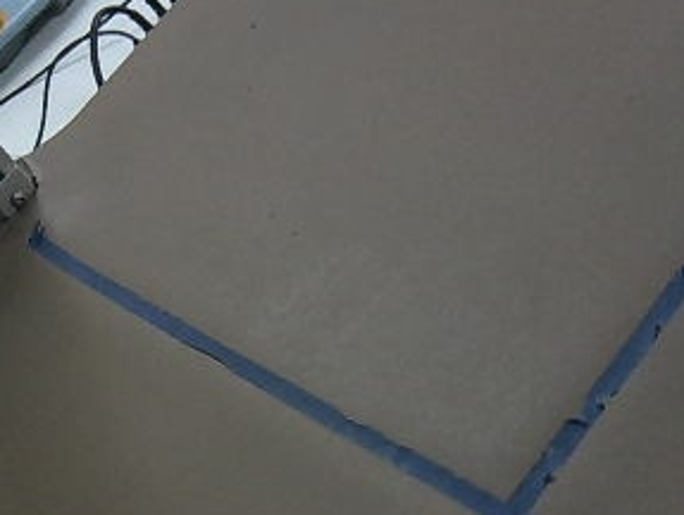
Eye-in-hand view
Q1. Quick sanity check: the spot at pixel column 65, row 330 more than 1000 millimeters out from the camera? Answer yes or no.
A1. No.

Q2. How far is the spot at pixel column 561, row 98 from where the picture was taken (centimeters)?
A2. 56.2 centimeters.

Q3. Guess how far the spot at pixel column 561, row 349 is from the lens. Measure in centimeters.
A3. 47.4 centimeters.

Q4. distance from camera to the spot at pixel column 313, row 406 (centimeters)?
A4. 50.2 centimeters.

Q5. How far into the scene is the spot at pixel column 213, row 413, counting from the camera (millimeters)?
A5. 522 millimeters.

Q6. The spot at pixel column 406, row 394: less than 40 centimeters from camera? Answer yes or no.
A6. No.

